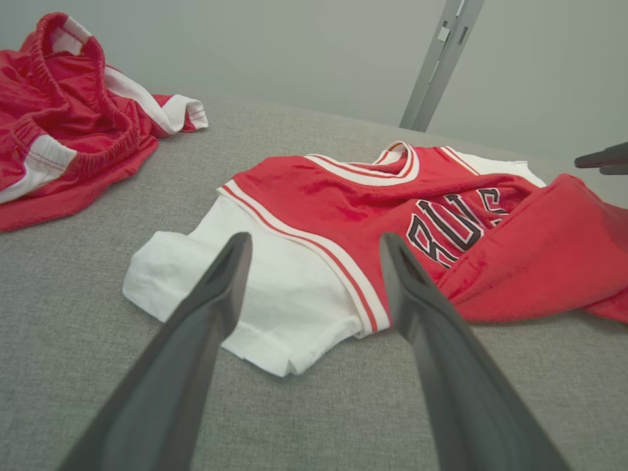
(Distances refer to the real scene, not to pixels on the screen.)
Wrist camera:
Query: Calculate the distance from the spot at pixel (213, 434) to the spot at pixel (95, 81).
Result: about 0.307 meters
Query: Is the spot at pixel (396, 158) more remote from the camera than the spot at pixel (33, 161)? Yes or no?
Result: yes
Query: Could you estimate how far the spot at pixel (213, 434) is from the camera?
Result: about 0.154 meters
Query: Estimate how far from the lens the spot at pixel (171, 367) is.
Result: about 0.064 meters
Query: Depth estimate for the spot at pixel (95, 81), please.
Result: about 0.276 meters
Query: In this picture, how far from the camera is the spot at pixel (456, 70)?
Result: about 0.723 meters
